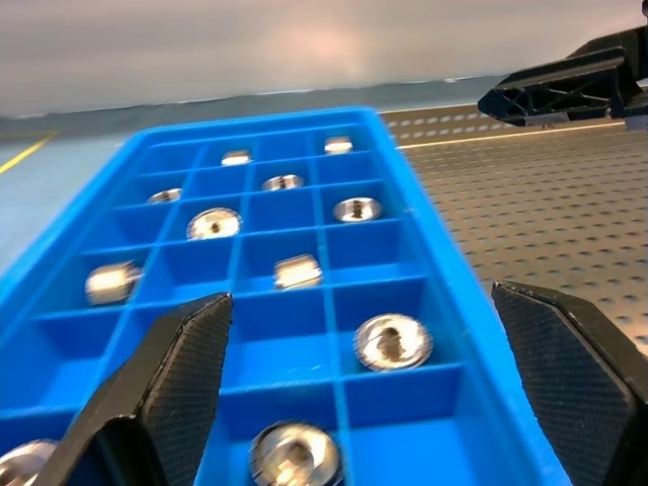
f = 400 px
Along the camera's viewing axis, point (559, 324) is 75 mm out.
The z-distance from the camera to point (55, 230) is 230 mm.
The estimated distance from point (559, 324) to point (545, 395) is 16 mm.
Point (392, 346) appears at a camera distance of 179 mm.
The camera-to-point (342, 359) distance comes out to 199 mm.
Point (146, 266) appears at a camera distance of 220 mm.
